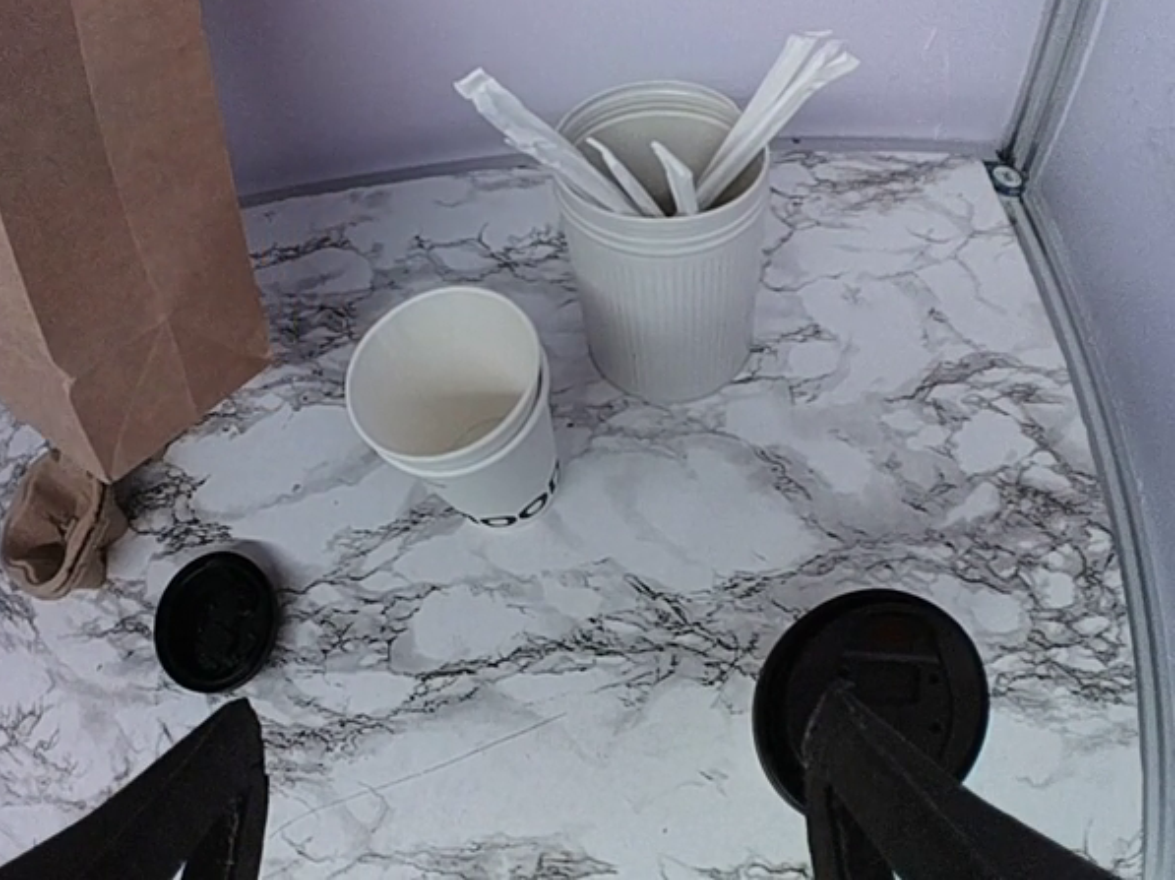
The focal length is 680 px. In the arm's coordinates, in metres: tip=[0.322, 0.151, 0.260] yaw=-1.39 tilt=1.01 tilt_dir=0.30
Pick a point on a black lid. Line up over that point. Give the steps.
Black lid: at (219, 605)
Where the gripper would land: (632, 762)
Offset right in the image ≈ -0.249 m
Offset up in the image ≈ 0.090 m
Image right, in the arm's axes = (cos(yaw), sin(yaw)) = (cos(-1.39), sin(-1.39)) = (0.180, -0.984)
Image up, in the arm's axes = (-sin(yaw), cos(yaw)) = (0.984, 0.180)
Move = offset right × image right + offset up × image up = -0.249 × (0.180, -0.984) + 0.090 × (0.984, 0.180) = (0.044, 0.261) m
Goal = tip + move = (0.322, 0.151) + (0.044, 0.261) = (0.366, 0.412) m
Length of the move = √(0.044² + 0.261²) = 0.265 m
Lined up already (within 0.02 m)? 0.265 ≥ 0.02, so no
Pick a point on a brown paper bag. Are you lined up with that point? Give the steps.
Brown paper bag: at (83, 264)
Where the gripper would land: (632, 762)
Offset right in the image ≈ -0.191 m
Offset up in the image ≈ 0.169 m
Image right, in the arm's axes = (cos(yaw), sin(yaw)) = (cos(-1.39), sin(-1.39)) = (0.180, -0.984)
Image up, in the arm's axes = (-sin(yaw), cos(yaw)) = (0.984, 0.180)
Move = offset right × image right + offset up × image up = -0.191 × (0.180, -0.984) + 0.169 × (0.984, 0.180) = (0.132, 0.218) m
Goal = tip + move = (0.322, 0.151) + (0.132, 0.218) = (0.454, 0.369) m
Length of the move = √(0.132² + 0.218²) = 0.255 m
Lined up (within 0.02 m)? 0.255 ≥ 0.02, so no
